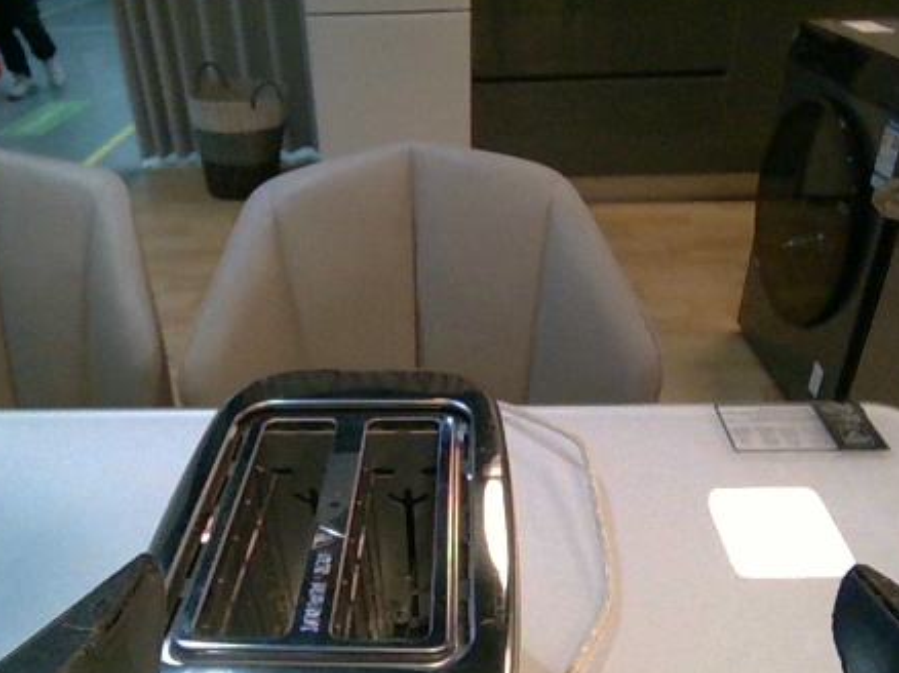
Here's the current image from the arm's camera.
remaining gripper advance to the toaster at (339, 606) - 16.7 cm
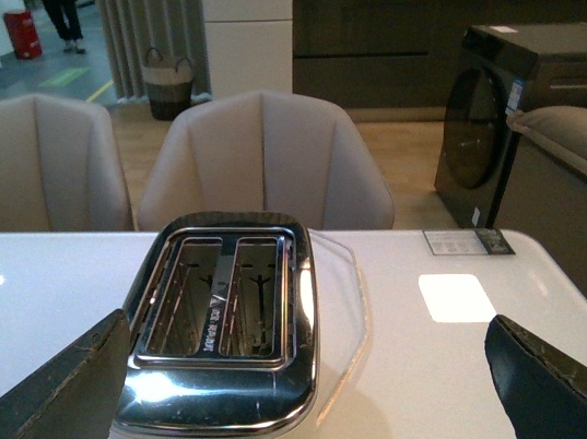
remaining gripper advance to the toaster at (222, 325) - 17.6 cm
